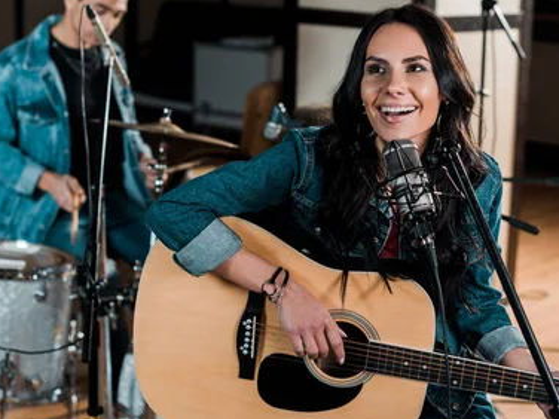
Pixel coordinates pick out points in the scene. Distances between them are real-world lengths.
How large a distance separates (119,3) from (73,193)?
1.94 ft

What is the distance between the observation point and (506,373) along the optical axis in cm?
214

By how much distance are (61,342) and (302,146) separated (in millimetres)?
1108

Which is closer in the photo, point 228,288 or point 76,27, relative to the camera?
point 228,288

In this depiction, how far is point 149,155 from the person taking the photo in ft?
12.4

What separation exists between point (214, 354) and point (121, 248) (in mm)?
1450

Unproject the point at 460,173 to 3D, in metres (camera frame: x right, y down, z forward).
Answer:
(0.28, -0.06, 1.85)

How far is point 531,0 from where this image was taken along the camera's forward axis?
470 centimetres

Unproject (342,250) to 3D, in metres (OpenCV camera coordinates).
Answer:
(0.12, 0.08, 2.36)

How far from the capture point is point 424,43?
2.32m

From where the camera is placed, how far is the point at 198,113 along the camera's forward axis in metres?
8.74

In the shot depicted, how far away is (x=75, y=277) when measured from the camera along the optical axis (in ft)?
10.4

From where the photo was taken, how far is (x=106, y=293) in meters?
2.75

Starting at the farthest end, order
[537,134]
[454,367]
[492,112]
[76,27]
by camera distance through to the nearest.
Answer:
[537,134]
[492,112]
[76,27]
[454,367]

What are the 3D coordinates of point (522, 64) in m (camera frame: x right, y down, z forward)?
(0.95, -0.56, 4.71)

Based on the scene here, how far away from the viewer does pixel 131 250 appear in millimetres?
3708

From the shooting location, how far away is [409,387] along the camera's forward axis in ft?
7.40

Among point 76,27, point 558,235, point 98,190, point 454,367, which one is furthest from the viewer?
point 558,235

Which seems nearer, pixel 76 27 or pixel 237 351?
pixel 237 351

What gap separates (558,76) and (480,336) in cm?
554

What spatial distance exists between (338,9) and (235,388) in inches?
104

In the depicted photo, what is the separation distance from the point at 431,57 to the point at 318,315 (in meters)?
0.55

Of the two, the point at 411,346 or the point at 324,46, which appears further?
the point at 324,46
